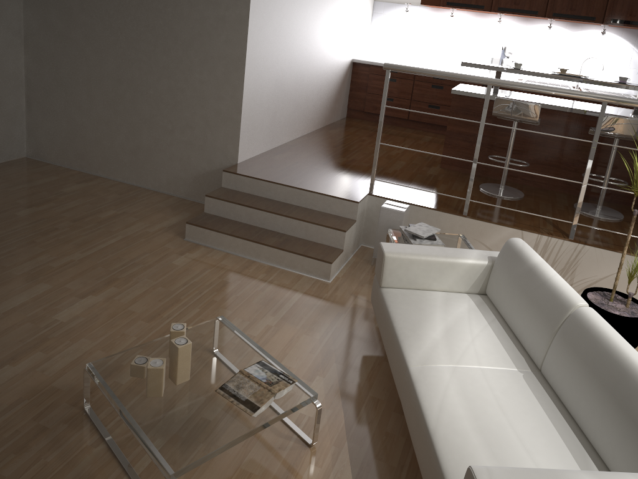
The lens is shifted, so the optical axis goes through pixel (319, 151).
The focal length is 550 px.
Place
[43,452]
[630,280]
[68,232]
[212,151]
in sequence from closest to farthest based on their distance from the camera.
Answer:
[43,452] < [630,280] < [68,232] < [212,151]

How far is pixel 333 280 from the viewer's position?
3.86 meters

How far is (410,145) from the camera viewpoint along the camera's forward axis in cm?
626

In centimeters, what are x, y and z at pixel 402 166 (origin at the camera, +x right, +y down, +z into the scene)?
(81, 14, 532)

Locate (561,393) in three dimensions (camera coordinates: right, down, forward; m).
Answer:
(1.00, 0.99, 2.24)

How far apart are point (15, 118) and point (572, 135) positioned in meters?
5.41

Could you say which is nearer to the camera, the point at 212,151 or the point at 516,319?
the point at 516,319

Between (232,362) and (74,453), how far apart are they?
0.70 metres

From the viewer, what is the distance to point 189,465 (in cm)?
191

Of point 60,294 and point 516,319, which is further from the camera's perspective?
point 60,294

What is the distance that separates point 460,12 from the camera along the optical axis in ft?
23.9

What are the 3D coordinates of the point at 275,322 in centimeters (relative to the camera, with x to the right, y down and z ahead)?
(-26, 102, 327)

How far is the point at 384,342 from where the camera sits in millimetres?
2811

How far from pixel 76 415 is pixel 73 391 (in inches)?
6.5

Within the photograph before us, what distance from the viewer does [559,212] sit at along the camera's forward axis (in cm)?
448

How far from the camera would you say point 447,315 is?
9.17ft

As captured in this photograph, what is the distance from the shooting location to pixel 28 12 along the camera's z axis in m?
5.34

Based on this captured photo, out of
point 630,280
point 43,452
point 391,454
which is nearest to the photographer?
point 43,452

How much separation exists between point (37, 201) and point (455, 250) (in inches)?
138

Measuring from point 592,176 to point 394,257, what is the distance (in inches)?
112

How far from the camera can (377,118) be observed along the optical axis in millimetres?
7374

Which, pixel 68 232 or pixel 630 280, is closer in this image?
pixel 630 280

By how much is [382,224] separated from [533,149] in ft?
6.29
